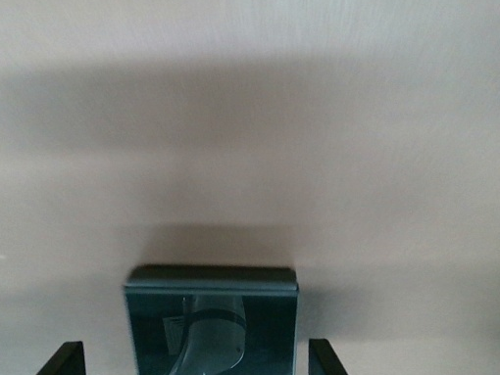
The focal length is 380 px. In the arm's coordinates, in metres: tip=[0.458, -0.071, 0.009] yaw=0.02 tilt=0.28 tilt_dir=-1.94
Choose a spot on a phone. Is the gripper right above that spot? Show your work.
Phone: pixel (212, 351)
Spot straight below the gripper: (197, 347)
Offset right in the picture ≈ 0.008 m
Offset up in the picture ≈ 0.004 m
Picture right, in the arm's axes = (cos(yaw), sin(yaw)) = (cos(0.02), sin(0.02)) = (1.000, 0.020)
Picture up, in the arm's axes = (-sin(yaw), cos(yaw)) = (-0.020, 1.000)
Move = offset right × picture right + offset up × picture up = 0.008 × (1.000, 0.020) + 0.004 × (-0.020, 1.000) = (0.008, 0.004) m
Target = tip + move = (0.458, -0.071) + (0.008, 0.004) = (0.466, -0.067) m
Length of the move = √(0.008² + 0.004²) = 0.009 m
Lined up (within 0.02 m)? 0.009 < 0.02, so yes
